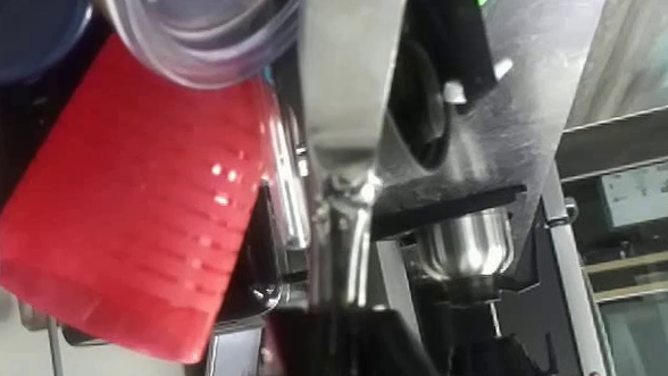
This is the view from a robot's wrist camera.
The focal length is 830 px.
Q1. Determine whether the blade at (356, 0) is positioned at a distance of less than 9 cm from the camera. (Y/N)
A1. N

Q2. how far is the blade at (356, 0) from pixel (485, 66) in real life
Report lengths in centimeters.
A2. Pixel (485, 66) and the blade at (356, 0) sit about 8.8 cm from each other.

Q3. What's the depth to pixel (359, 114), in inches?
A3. The z-distance from the camera to pixel (359, 114) is 6.2 in.

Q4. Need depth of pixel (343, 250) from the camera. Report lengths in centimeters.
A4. The range from the camera to pixel (343, 250) is 16.1 cm.

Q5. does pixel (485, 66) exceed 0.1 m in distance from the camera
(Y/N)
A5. Y

